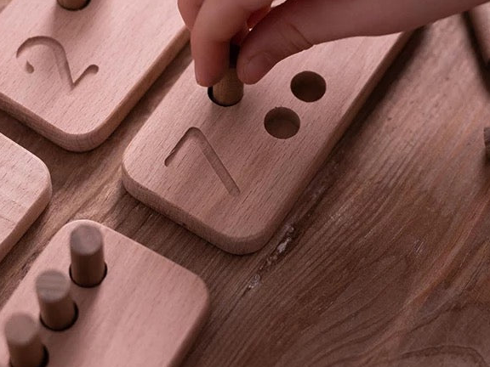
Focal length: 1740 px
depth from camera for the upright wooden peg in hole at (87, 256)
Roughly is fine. It's about 47 centimeters away.
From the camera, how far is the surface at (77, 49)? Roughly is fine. I'd say 53 centimeters.
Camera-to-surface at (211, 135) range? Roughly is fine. It's 51 centimeters away.
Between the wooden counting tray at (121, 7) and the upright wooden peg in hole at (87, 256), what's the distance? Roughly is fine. That's roughly 9 centimeters.
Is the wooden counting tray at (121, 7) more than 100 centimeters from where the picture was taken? no
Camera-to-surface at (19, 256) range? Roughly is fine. About 50 centimeters from the camera.
